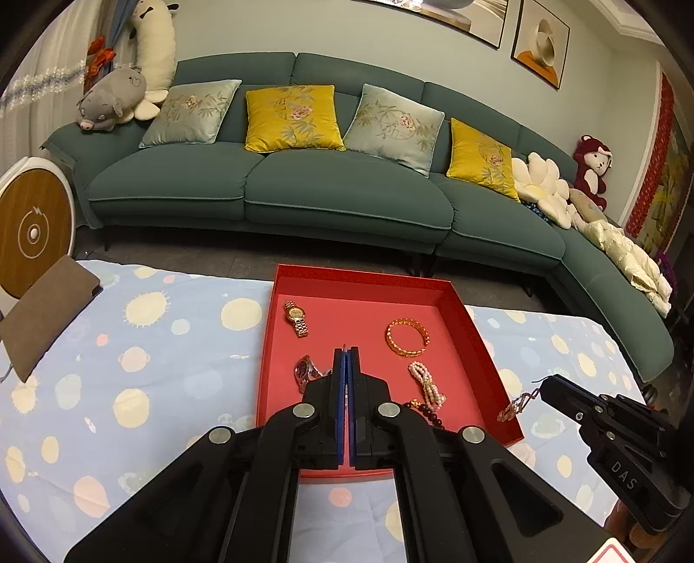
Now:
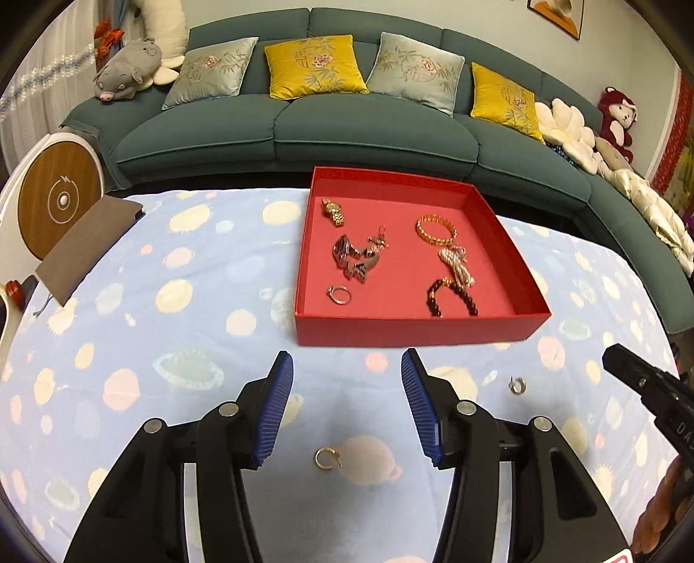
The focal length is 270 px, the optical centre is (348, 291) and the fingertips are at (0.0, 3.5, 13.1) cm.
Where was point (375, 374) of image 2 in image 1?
[340, 508]
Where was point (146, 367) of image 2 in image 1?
[111, 481]
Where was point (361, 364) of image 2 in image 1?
[325, 500]
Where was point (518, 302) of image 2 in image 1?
[489, 417]
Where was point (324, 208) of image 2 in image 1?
[286, 313]
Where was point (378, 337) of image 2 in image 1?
[341, 479]
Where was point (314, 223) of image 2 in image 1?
[275, 334]
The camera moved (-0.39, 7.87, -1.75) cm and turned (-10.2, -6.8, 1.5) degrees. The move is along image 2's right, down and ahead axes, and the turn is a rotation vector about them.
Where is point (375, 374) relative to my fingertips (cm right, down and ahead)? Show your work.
Same point in image 1: (340, 508)
Lens distortion: too large to triangulate
Depth by eye: about 21.6 cm
Right of the camera: about 2.3 cm
Down from the camera: about 7.0 cm
From the fingertips = (right, down, depth) - fingertips = (2.3, 7.0, 21.6) - (0.0, 3.5, 13.1) = (2.3, 3.5, 8.5) cm
Is that point where the fingertips would close? no
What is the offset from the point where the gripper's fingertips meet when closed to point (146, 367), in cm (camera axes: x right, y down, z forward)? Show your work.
Same point in image 1: (111, 481)
Lens distortion: too large to triangulate
Depth by eye: about 18.9 cm
Right of the camera: about -18.6 cm
Down from the camera: about 7.1 cm
From the fingertips = (right, down, depth) - fingertips = (-18.6, 7.1, 18.9) - (0.0, 3.5, 13.1) = (-18.6, 3.6, 5.8) cm
Is that point where the fingertips would close? no
